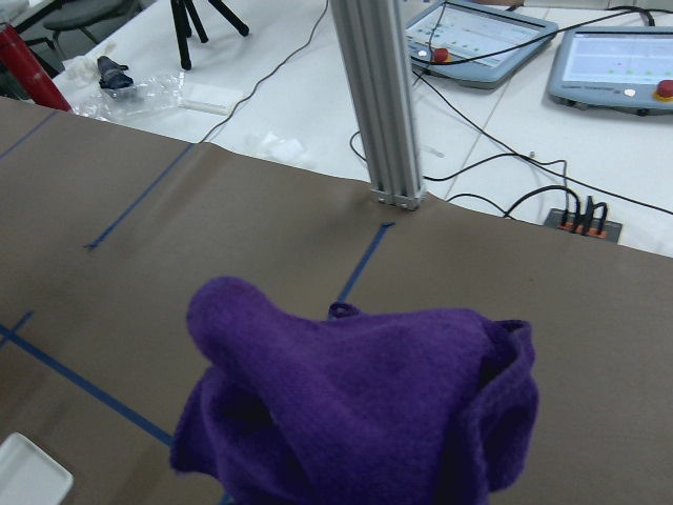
| the surface at (42, 336) depth estimate | 63.6 cm |
| farther target (the surface at (510, 258), the surface at (164, 48)) | The surface at (164, 48) |
| measured depth of the surface at (28, 362) | 61.3 cm |
| line length the surface at (28, 362) to the surface at (42, 336) | 3.7 cm |
| depth of the surface at (524, 278) | 53.3 cm |
| camera depth of the surface at (12, 273) | 72.8 cm |
